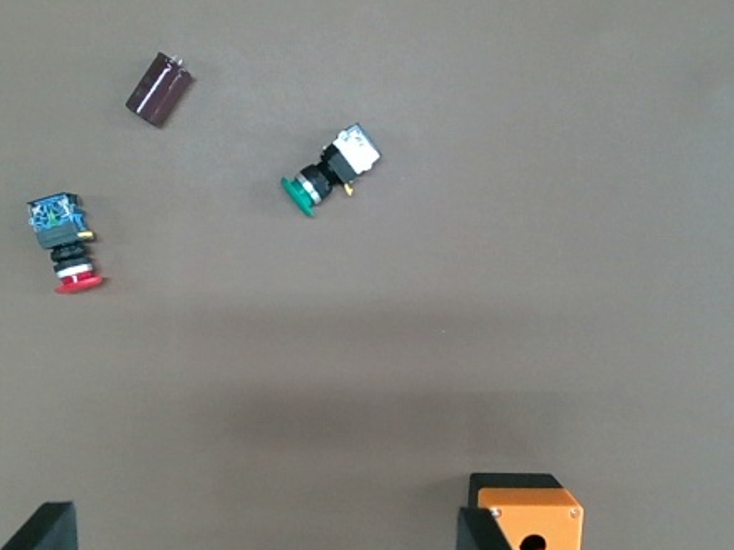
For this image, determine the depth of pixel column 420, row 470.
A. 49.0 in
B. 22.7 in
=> B. 22.7 in
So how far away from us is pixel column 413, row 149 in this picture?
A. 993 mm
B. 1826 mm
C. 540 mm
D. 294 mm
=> C. 540 mm
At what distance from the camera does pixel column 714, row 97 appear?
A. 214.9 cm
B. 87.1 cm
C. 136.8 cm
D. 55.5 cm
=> D. 55.5 cm
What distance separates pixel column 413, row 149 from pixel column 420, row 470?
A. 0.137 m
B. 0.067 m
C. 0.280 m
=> C. 0.280 m
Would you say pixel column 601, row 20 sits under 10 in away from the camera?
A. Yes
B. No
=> B. No
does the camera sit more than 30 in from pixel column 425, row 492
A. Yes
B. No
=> B. No
